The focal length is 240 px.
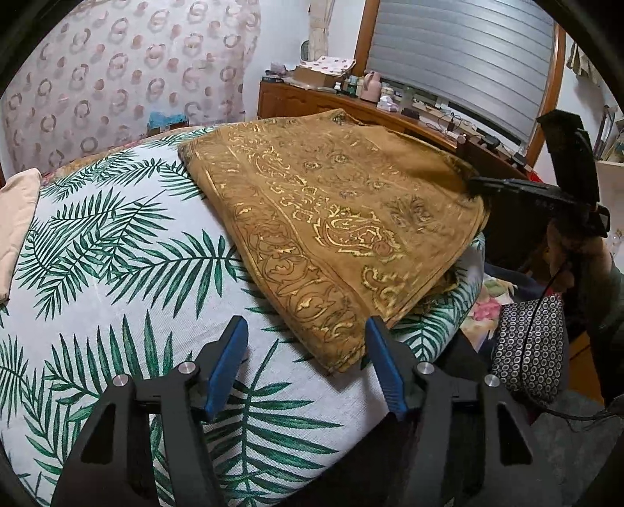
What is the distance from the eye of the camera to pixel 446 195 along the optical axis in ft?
0.79

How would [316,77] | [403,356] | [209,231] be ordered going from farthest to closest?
[316,77] → [209,231] → [403,356]

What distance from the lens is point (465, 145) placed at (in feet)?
1.95

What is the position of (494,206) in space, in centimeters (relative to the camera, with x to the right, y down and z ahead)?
(64.2, -18.3, 61.7)

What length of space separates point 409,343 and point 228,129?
35.4 cm

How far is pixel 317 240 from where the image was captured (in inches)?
6.65

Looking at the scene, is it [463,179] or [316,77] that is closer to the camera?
[463,179]

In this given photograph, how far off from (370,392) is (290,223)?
0.427 feet

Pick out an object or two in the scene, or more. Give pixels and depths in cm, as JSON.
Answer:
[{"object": "bed", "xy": [117, 273], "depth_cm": 14.5}, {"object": "gold cloth", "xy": [332, 218], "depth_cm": 19.0}]

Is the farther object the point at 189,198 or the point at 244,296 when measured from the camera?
the point at 189,198

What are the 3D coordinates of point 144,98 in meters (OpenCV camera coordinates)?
(-1.247, -1.251, 1.216)

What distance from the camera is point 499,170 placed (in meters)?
0.54

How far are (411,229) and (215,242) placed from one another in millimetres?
165

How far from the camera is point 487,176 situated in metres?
0.58

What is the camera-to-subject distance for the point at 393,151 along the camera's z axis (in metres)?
0.30

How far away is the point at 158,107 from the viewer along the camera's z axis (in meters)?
1.35

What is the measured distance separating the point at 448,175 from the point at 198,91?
206.2cm

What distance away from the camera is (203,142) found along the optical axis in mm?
283
